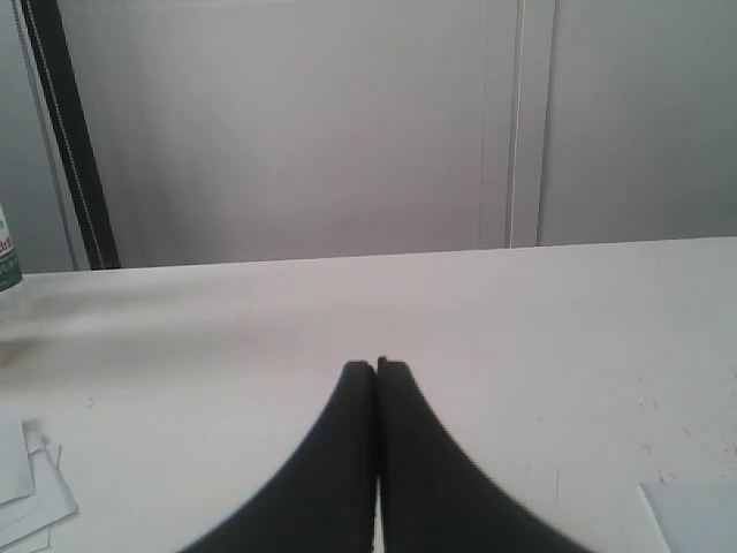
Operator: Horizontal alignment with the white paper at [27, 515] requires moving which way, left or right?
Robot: left
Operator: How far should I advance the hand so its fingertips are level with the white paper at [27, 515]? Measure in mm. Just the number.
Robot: 186
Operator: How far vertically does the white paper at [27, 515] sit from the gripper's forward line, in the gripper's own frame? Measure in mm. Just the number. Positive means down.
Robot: 219
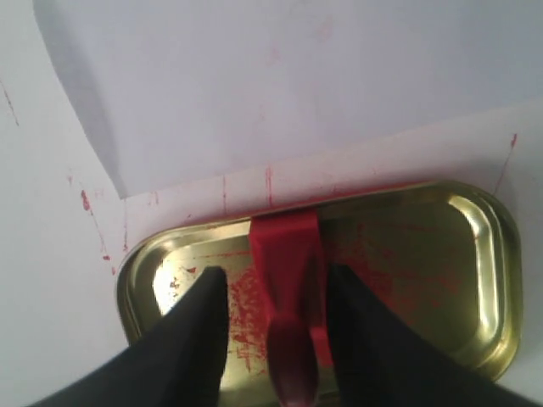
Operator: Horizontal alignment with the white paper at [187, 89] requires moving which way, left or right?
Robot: left
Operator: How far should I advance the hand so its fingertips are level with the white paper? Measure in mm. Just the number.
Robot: 32
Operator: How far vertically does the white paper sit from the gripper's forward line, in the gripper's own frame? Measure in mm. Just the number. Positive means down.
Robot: -54
